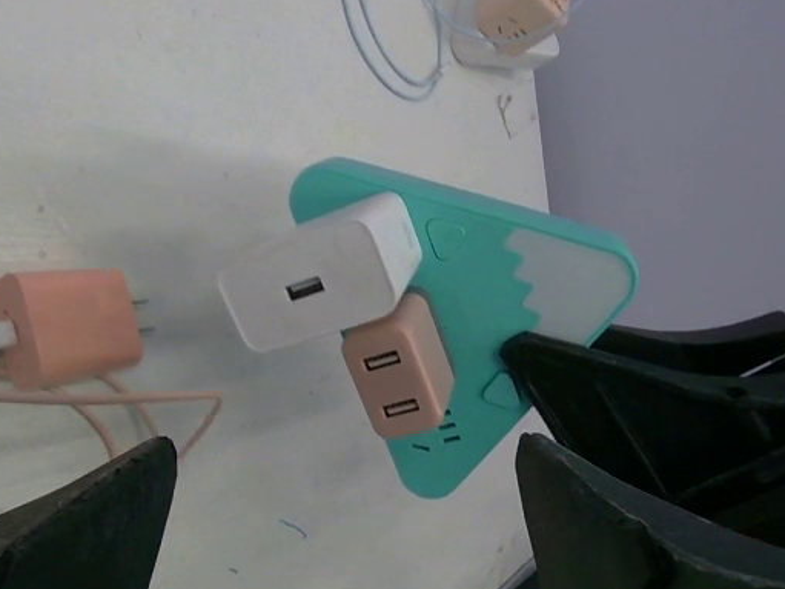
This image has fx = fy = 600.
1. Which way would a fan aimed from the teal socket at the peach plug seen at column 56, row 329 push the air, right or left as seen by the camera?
left
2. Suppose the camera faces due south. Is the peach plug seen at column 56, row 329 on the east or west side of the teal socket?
east
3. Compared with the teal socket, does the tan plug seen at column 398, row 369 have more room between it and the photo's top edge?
yes
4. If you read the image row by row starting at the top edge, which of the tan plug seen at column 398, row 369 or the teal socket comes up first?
the teal socket
